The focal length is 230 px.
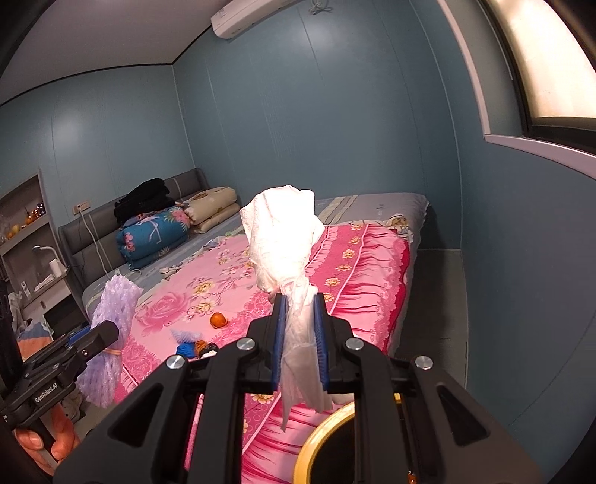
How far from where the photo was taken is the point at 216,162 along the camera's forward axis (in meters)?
2.386

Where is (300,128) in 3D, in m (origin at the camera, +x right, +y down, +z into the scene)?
(0.009, -0.929, 1.725)

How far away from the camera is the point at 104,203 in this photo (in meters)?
1.659

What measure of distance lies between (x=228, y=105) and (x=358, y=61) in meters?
1.368

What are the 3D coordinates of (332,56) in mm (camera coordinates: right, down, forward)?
(250, -1392, 1295)

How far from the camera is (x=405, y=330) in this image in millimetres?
1006

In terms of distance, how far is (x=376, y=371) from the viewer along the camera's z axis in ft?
0.213

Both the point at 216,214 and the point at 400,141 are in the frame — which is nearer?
the point at 400,141

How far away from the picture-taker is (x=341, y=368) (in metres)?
0.072

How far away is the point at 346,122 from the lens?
1521mm

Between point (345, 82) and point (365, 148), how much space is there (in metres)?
0.536

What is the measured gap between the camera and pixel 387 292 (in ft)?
2.033

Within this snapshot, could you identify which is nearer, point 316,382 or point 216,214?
point 316,382

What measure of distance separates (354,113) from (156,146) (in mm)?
2181

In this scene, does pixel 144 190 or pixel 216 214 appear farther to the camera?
pixel 216 214

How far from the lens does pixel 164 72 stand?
196.5cm

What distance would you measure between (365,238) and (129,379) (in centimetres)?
101.4
